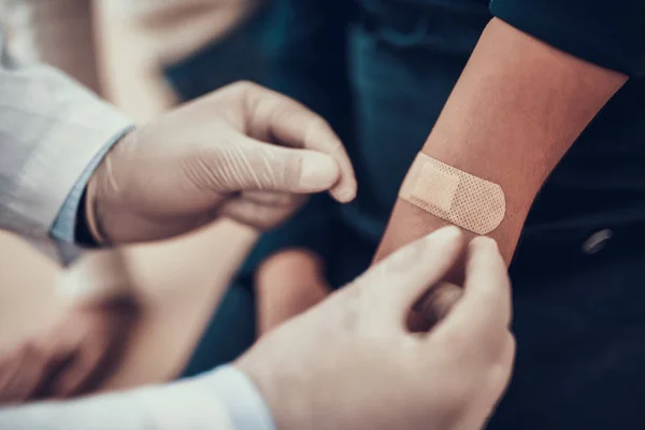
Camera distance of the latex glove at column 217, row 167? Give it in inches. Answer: 18.4
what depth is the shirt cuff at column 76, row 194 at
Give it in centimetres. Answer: 49.7
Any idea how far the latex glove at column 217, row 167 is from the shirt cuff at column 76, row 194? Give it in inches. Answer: 3.5
